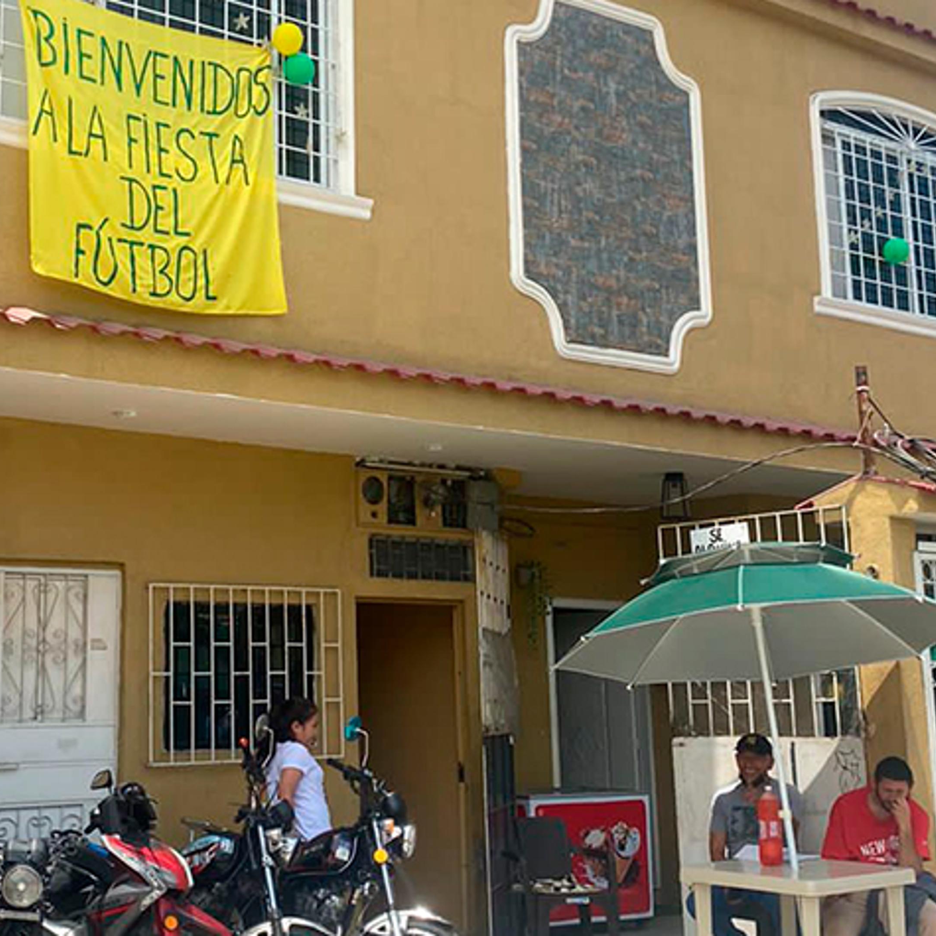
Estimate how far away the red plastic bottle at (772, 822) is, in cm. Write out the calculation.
Opposite edges: (769, 789), (772, 866)
Physical span: about 37.6 cm
Apparent span = sqrt((772 - 769)^2 + (866 - 789)^2) = 77 px
Focal length: about 1450 px
Distance from the camera = focal length * physical span / apparent span = 1450 * 37.6 / 77 = 708.1 cm
